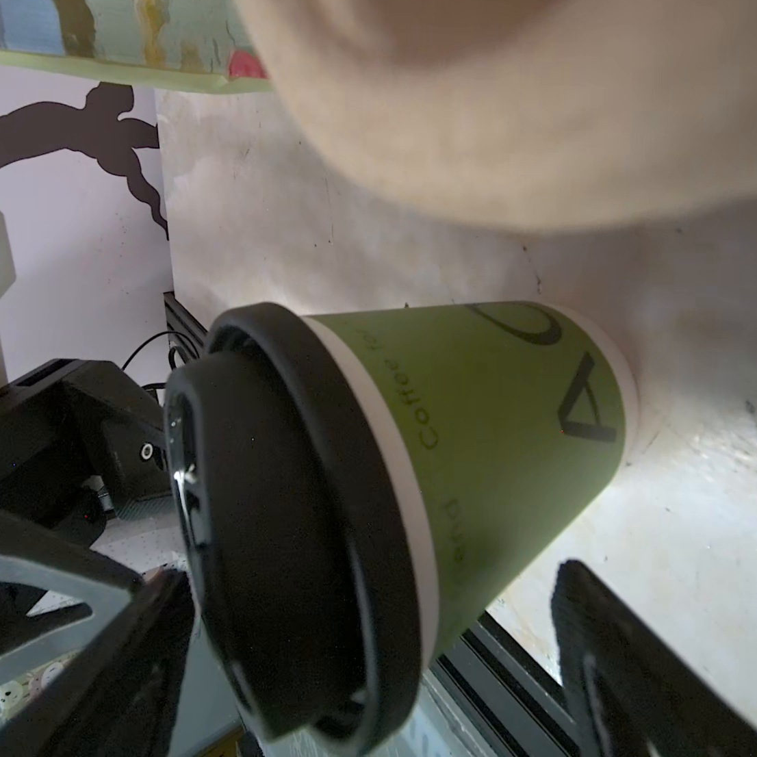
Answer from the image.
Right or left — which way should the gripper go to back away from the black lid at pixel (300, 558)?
right
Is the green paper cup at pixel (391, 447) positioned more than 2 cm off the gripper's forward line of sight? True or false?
true
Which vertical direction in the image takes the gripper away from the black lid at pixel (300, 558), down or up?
down
